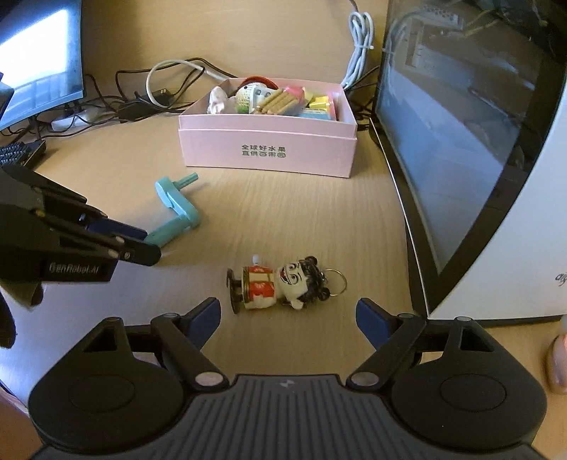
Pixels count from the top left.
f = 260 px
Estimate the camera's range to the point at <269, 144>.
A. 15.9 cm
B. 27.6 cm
B.
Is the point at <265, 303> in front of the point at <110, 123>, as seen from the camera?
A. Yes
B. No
A.
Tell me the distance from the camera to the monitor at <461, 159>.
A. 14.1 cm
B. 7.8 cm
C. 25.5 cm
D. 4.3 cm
A.
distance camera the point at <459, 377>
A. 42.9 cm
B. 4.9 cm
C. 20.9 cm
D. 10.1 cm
B.
